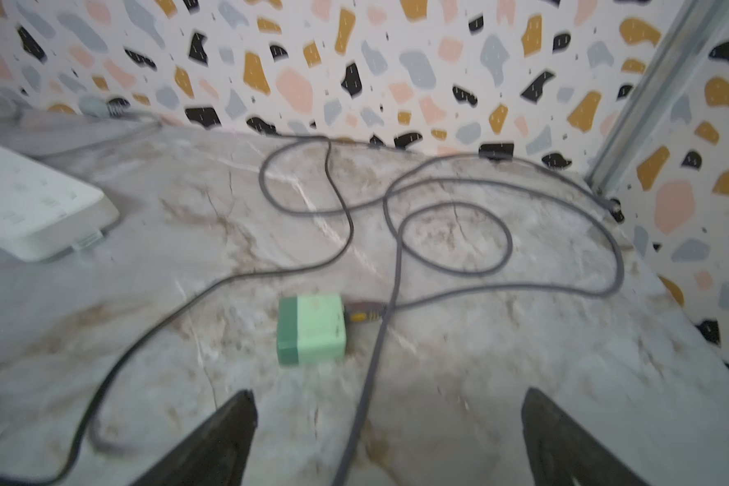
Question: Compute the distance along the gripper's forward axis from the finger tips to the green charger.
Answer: Roughly 77 millimeters ahead of the tips.

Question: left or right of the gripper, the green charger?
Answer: The answer is left.

